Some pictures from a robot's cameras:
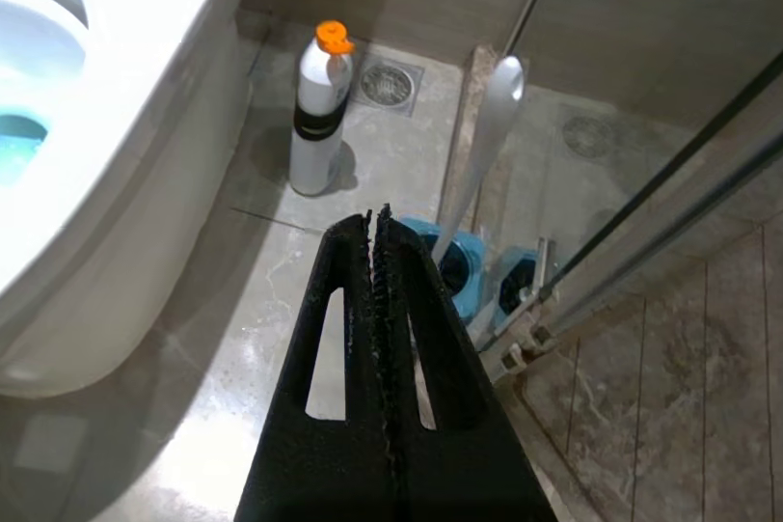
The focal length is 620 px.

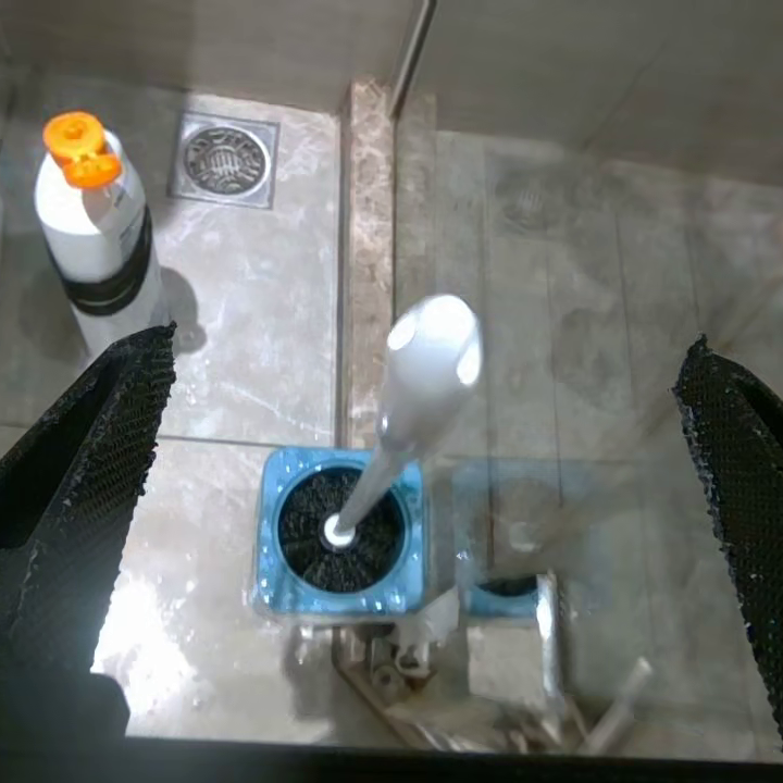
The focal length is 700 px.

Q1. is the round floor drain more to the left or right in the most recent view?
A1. left

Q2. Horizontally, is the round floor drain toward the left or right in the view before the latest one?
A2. right

